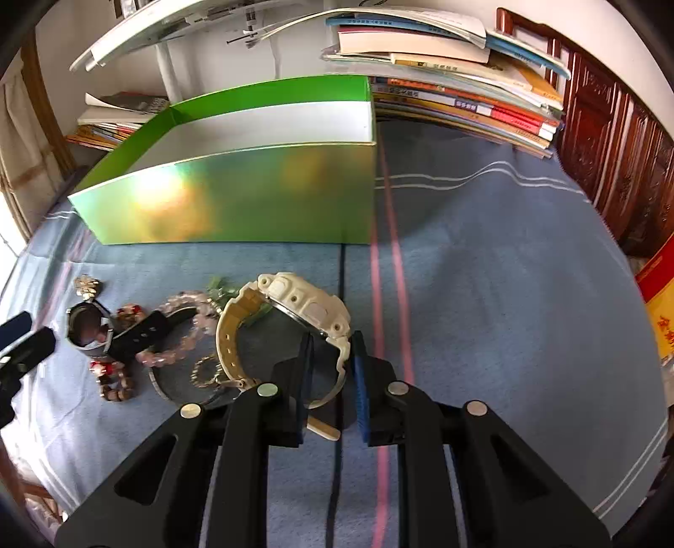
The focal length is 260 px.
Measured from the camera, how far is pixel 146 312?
0.489 ft

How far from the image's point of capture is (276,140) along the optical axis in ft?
0.870

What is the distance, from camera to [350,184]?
0.131m

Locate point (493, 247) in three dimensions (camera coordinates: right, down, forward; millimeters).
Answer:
(114, -19, 159)

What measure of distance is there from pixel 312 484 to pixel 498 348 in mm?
120

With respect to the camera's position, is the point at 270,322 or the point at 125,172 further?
the point at 125,172

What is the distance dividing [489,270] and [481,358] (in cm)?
6.1

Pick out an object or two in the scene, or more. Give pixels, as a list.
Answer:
- carved dark wooden cabinet (611,159)

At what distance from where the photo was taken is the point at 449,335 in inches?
5.05

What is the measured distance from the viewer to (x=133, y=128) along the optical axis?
1.130 feet

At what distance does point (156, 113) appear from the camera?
0.356 meters

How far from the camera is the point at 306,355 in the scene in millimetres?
99

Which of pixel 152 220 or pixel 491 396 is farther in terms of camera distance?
pixel 152 220

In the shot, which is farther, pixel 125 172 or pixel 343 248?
pixel 125 172

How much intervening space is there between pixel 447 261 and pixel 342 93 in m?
0.230

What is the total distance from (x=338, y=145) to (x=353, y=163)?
0.040ft

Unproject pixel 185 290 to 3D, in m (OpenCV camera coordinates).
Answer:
(-0.102, 0.011, 0.158)

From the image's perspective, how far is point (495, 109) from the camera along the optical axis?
9.08 inches
